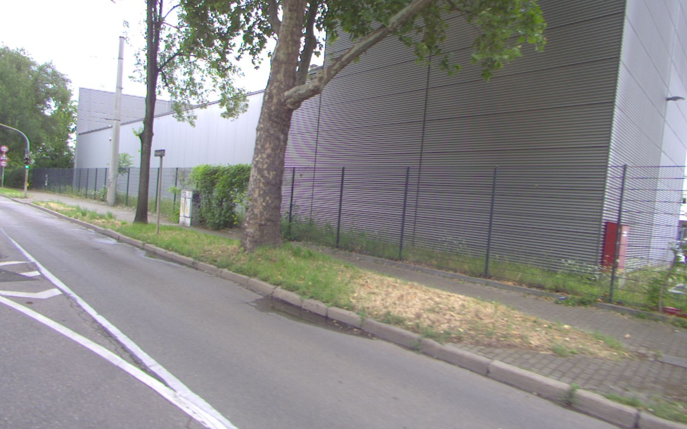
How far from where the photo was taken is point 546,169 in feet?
37.8

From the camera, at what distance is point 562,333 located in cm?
588

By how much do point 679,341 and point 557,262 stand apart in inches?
198

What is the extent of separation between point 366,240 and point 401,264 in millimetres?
2166

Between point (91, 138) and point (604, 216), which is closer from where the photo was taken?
point (604, 216)

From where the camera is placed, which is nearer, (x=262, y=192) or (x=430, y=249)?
(x=262, y=192)

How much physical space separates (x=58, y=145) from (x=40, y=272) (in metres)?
60.6

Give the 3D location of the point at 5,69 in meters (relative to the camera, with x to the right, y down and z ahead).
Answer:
(-35.19, -14.51, 43.18)

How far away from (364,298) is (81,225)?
1544cm

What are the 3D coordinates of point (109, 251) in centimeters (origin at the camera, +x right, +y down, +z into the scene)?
(-627, 95, 1100)

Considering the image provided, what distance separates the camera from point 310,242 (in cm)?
1430

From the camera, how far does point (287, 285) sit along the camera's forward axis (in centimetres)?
750

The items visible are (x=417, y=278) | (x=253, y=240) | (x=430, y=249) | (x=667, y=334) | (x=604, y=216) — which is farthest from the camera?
(x=430, y=249)

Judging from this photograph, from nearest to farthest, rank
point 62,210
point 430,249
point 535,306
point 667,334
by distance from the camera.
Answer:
point 667,334
point 535,306
point 430,249
point 62,210

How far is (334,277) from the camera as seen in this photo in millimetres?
7715

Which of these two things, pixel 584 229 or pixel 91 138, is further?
pixel 91 138

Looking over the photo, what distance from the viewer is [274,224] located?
9.31 meters

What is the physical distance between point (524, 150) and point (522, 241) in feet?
8.24

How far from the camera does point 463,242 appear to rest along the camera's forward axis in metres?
12.7

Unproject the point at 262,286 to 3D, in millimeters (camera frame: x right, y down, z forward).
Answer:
(-1533, 1306, 7772)

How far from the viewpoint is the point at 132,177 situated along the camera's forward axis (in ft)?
87.4

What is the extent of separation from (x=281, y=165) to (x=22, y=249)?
248 inches

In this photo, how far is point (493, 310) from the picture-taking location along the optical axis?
6.56 meters
